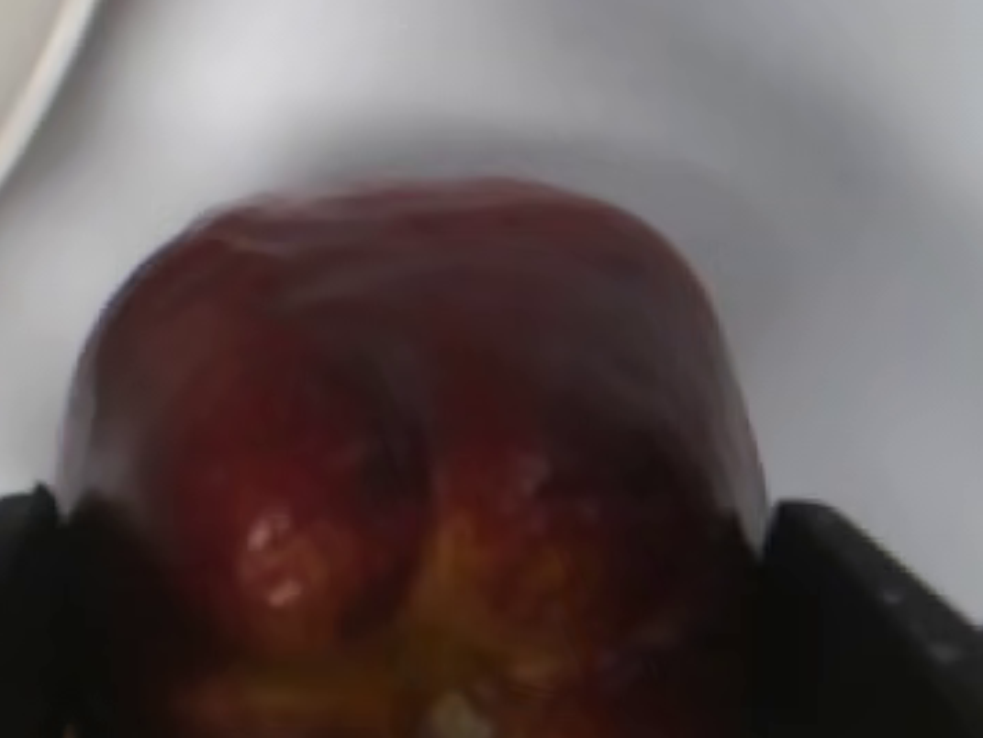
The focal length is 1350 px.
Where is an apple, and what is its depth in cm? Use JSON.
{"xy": [419, 538], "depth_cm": 9.0}
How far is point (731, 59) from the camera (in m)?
0.165
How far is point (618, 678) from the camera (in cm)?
9.2
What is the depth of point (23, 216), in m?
0.163
